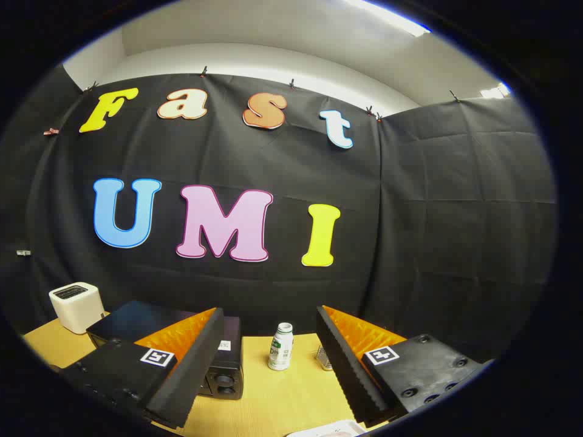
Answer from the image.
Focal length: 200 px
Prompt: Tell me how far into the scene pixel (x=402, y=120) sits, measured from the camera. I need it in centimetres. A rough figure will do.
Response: 99 centimetres, roughly.

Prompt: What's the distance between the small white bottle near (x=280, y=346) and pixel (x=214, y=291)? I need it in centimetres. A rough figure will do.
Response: Around 41 centimetres.

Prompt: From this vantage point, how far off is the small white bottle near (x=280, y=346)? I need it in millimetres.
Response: Its depth is about 402 millimetres.

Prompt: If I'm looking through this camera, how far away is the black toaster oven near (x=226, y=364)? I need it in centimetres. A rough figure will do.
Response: Roughly 23 centimetres.

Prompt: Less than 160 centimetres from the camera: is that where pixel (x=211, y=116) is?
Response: yes

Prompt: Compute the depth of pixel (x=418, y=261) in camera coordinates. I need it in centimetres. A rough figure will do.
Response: That's 82 centimetres.

